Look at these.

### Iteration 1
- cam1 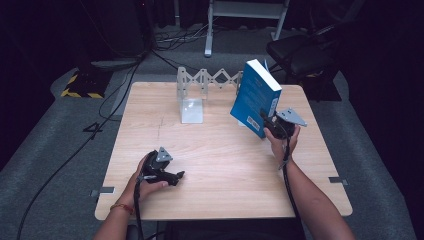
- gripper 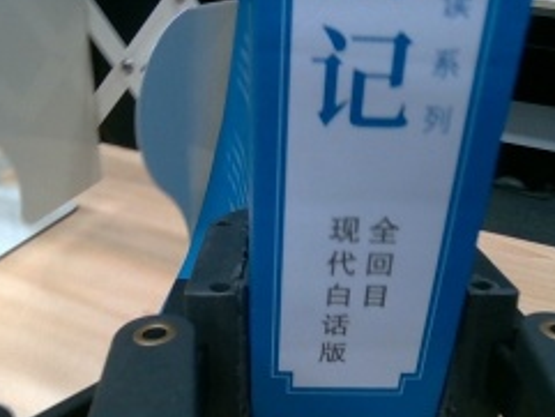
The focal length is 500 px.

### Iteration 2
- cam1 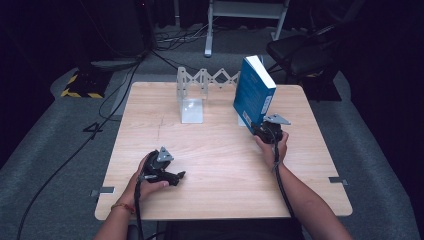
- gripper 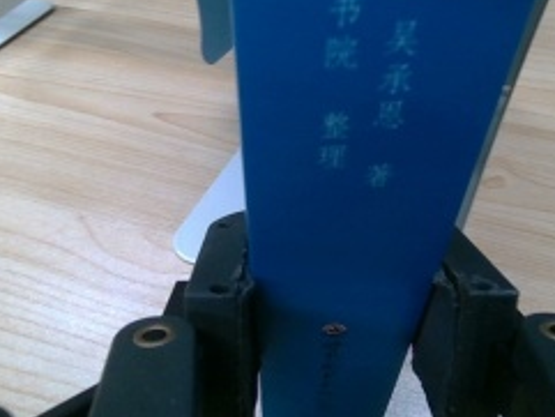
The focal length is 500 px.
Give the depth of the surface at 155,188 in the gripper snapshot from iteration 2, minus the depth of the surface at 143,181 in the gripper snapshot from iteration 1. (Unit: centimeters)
-21.9 cm
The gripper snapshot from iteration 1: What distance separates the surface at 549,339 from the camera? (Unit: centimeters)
6.7 cm
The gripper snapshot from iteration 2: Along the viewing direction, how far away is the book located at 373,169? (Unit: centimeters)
6.1 cm
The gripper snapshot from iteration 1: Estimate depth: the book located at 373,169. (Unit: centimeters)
6.0 cm
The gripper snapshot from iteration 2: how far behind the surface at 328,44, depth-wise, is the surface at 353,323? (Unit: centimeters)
2.8 cm
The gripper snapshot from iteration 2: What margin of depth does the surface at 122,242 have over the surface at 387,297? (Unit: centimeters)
8.8 cm
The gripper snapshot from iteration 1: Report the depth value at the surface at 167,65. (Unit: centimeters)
19.0 cm
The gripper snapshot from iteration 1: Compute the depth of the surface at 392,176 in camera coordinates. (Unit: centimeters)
6.1 cm
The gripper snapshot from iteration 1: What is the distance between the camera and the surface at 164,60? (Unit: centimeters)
18.9 cm
